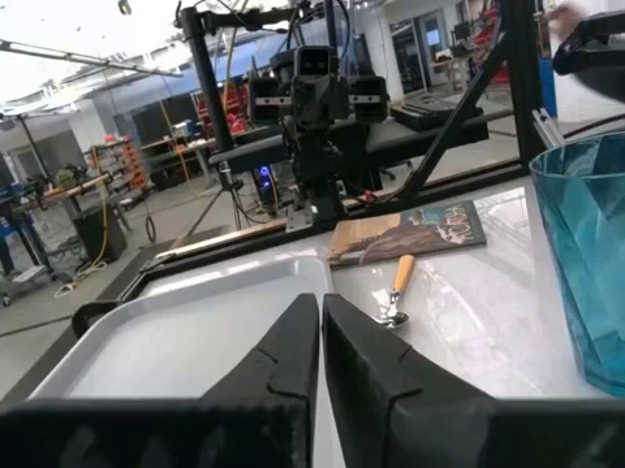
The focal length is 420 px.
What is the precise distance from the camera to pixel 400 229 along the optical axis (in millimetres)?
527

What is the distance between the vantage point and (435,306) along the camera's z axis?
1.237ft

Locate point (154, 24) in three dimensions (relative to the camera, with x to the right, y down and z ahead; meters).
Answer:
(-1.790, -2.375, 4.631)

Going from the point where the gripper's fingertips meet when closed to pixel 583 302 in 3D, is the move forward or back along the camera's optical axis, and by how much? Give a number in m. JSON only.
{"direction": "forward", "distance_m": 0.132}

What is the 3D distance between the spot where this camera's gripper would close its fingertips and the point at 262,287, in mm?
389

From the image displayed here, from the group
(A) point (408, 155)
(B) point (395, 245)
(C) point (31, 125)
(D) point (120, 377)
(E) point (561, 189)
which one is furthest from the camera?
(C) point (31, 125)

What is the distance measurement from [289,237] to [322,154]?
16.3 centimetres

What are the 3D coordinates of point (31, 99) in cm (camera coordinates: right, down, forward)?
(-307.9, -148.0, 438.1)

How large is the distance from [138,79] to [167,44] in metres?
0.518

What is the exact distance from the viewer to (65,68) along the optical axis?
4.424 m

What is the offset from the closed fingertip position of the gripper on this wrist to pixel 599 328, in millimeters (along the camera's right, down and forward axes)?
(156, 32, 133)

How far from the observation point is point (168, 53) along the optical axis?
4754 millimetres

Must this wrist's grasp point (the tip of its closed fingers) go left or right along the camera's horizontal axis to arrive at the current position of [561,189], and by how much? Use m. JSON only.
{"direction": "right", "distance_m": 0.120}

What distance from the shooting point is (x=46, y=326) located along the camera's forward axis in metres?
2.415

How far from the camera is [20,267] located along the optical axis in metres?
3.560

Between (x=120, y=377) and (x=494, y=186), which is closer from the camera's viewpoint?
(x=120, y=377)

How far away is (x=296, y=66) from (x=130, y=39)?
195.00 inches

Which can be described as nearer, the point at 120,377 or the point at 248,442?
the point at 248,442

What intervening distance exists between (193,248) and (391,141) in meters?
0.379

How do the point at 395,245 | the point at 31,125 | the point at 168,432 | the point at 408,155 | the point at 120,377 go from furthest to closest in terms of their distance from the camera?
1. the point at 31,125
2. the point at 408,155
3. the point at 395,245
4. the point at 120,377
5. the point at 168,432

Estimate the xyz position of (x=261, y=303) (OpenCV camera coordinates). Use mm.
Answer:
(-57, 77, 460)

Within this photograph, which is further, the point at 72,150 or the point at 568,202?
the point at 72,150

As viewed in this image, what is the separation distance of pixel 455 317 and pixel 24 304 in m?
3.317

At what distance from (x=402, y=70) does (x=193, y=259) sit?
13.552ft

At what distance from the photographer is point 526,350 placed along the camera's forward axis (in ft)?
0.999

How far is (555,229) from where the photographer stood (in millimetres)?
231

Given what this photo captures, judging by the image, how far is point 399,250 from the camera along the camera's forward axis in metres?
0.482
